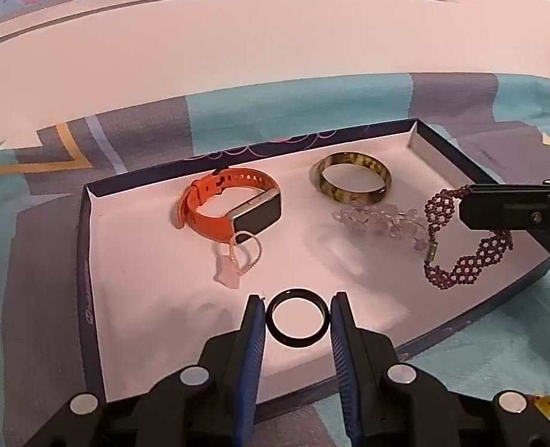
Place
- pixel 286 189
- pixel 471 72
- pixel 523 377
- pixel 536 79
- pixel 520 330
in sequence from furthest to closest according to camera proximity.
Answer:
pixel 536 79 > pixel 471 72 > pixel 286 189 > pixel 520 330 > pixel 523 377

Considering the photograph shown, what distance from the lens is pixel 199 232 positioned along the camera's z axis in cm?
24.7

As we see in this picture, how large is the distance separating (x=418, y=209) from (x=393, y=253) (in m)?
0.056

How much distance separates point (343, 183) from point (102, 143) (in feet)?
0.708

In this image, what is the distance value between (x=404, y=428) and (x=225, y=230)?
0.602 ft

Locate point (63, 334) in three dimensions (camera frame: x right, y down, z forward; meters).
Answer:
(-0.127, 0.066, 0.187)

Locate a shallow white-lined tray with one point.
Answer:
(94, 280)

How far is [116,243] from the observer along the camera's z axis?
24.0 cm

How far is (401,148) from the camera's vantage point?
33.6 cm

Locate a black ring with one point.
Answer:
(297, 317)

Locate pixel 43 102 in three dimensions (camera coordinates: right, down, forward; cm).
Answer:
(-21.3, -10.7, 27.4)

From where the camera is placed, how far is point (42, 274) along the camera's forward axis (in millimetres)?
217

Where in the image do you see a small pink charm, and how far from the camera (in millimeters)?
[232,262], 224 millimeters

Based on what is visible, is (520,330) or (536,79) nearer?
(520,330)

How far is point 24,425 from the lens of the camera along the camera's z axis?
14.2cm

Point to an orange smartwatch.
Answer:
[227, 208]

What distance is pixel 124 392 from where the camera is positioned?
16.5 centimetres

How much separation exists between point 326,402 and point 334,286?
0.074 metres

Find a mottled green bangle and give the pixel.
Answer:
(352,183)

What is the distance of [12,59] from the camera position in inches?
9.34

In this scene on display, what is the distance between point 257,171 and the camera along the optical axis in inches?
10.84

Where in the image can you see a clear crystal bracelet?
(376,220)

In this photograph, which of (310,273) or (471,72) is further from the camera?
(471,72)
